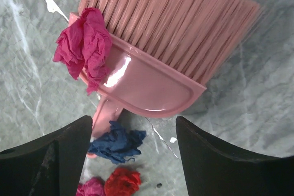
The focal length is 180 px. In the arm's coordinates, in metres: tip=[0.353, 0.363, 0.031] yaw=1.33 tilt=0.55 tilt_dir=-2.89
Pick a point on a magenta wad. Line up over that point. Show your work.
Magenta wad: pixel (86, 41)
Spot straight below the gripper: (136, 113)
Gap right in the picture ≈ -0.028 m
Gap up in the picture ≈ 0.063 m
Picture right, in the arm's axes = (cos(yaw), sin(yaw)) = (cos(1.33), sin(1.33)) = (0.238, 0.971)
Picture up, in the arm's axes = (-sin(yaw), cos(yaw)) = (-0.971, 0.238)
Move = gap right × picture right + gap up × picture up = -0.028 × (0.238, 0.971) + 0.063 × (-0.971, 0.238) = (-0.068, -0.012) m
Target = tip + move = (0.353, 0.363) + (-0.068, -0.012) = (0.285, 0.351) m
Length of the move = √((-0.068)² + (-0.012)²) = 0.069 m
Lined up already (within 0.02 m)? 0.069 ≥ 0.02, so no
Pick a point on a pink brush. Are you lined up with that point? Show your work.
Pink brush: pixel (155, 61)
Spot straight below the gripper: (136, 113)
Gap right in the picture ≈ 0.016 m
Gap up in the picture ≈ 0.047 m
Picture right, in the arm's axes = (cos(yaw), sin(yaw)) = (cos(1.33), sin(1.33)) = (0.238, 0.971)
Picture up, in the arm's axes = (-sin(yaw), cos(yaw)) = (-0.971, 0.238)
Move = gap right × picture right + gap up × picture up = 0.016 × (0.238, 0.971) + 0.047 × (-0.971, 0.238) = (-0.042, 0.027) m
Target = tip + move = (0.353, 0.363) + (-0.042, 0.027) = (0.311, 0.390) m
Length of the move = √((-0.042)² + 0.027²) = 0.050 m
Lined up (within 0.02 m)? 0.050 ≥ 0.02, so no
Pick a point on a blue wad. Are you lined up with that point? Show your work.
Blue wad: pixel (118, 143)
Spot straight below the gripper: (136, 113)
Gap right in the picture ≈ -0.014 m
Gap up in the picture ≈ -0.027 m
Picture right, in the arm's axes = (cos(yaw), sin(yaw)) = (cos(1.33), sin(1.33)) = (0.238, 0.971)
Picture up, in the arm's axes = (-sin(yaw), cos(yaw)) = (-0.971, 0.238)
Move = gap right × picture right + gap up × picture up = -0.014 × (0.238, 0.971) + (-0.027) × (-0.971, 0.238) = (0.023, -0.020) m
Target = tip + move = (0.353, 0.363) + (0.023, -0.020) = (0.376, 0.343) m
Length of the move = √(0.023² + (-0.020)²) = 0.030 m
Lined up (within 0.02 m)? 0.030 ≥ 0.02, so no
